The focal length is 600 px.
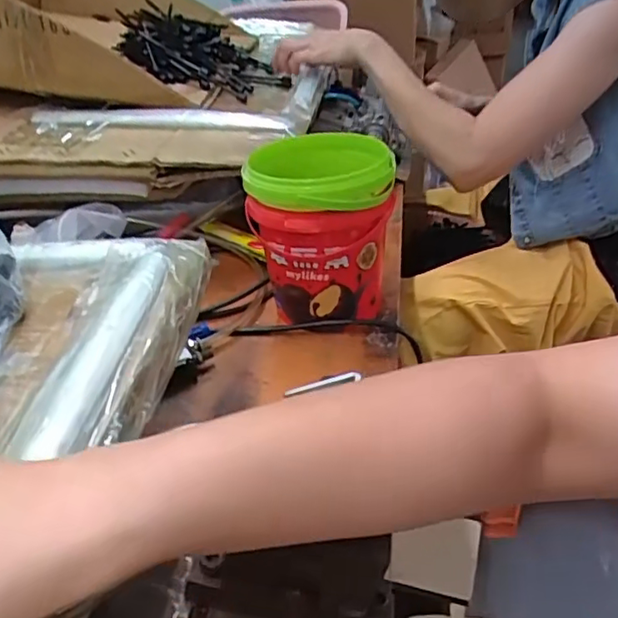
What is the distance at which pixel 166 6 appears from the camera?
37.37 inches

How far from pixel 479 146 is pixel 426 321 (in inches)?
8.62

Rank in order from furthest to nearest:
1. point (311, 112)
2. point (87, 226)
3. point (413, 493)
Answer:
point (311, 112)
point (87, 226)
point (413, 493)

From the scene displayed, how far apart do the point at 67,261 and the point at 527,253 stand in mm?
634

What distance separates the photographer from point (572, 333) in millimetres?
820

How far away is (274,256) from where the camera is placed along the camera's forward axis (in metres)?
0.548

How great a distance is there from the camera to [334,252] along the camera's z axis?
522 millimetres

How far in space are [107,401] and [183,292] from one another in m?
0.107

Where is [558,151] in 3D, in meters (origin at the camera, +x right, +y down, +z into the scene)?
(0.326, -0.206, 0.785)

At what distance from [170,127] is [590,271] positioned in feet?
1.920

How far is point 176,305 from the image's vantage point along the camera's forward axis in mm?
375

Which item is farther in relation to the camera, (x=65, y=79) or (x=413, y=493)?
(x=65, y=79)

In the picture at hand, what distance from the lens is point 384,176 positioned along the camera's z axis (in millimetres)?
508

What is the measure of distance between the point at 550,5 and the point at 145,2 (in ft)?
2.042

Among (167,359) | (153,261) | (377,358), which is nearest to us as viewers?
(167,359)

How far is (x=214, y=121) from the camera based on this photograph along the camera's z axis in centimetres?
73.3

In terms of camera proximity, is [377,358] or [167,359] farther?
[377,358]

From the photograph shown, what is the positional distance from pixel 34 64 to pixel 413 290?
1.860ft

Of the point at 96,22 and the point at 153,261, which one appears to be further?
the point at 96,22

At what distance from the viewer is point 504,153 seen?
2.411 ft

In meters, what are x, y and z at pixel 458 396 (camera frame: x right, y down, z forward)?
(0.061, 0.036, 0.245)

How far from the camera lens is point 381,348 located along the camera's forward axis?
1.797ft

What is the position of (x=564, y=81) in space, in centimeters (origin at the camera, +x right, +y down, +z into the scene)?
(31.3, -27.9, 73.5)
